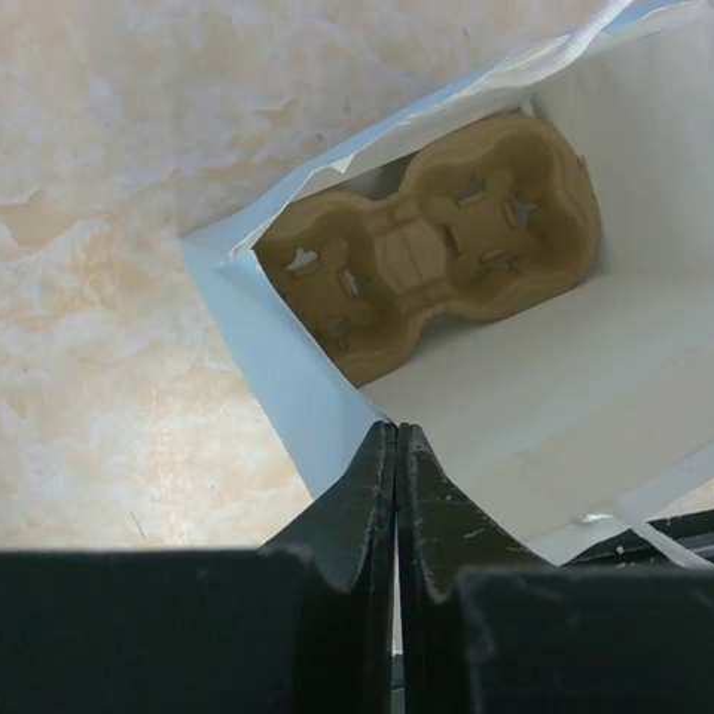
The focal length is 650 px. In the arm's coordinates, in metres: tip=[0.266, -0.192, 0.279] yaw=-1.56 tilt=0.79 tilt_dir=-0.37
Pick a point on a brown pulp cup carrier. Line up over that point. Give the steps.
Brown pulp cup carrier: pixel (472, 246)
Spot straight below the gripper: (246, 327)
Offset right in the image ≈ 0.123 m
Offset up in the image ≈ 0.049 m
Image right, in the arm's axes = (cos(yaw), sin(yaw)) = (cos(-1.56), sin(-1.56)) = (0.011, -1.000)
Image up, in the arm's axes = (-sin(yaw), cos(yaw)) = (1.000, 0.011)
Move = offset right × image right + offset up × image up = 0.123 × (0.011, -1.000) + 0.049 × (1.000, 0.011) = (0.050, -0.122) m
New position = tip + move = (0.266, -0.192) + (0.050, -0.122) = (0.316, -0.314) m
Length of the move = √(0.050² + (-0.122)²) = 0.132 m
Lined up before the move (within 0.02 m)? 0.132 ≥ 0.02, so no
